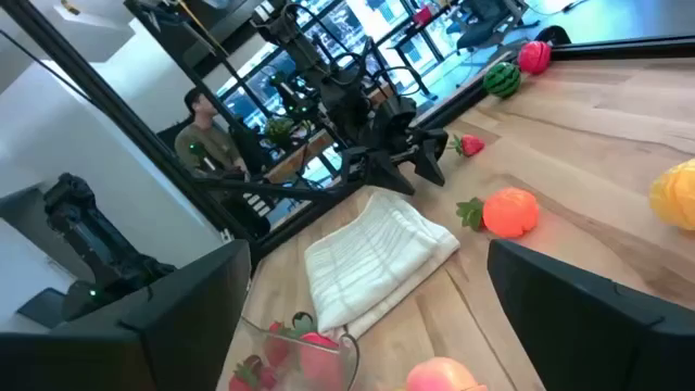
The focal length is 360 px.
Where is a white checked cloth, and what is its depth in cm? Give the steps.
Position in the image: (370, 262)
Edges: (315, 308), (422, 216)
Apparent size = √((422 − 315)² + (308 − 216)²) = 141 px
Real size ≈ 17.4 cm
Depth = focal length × real size ÷ apparent size = 360 × 17.4 ÷ 141 = 44.4 cm
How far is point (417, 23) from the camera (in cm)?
368.7
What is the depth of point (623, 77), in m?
0.45
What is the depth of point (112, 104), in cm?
68.9
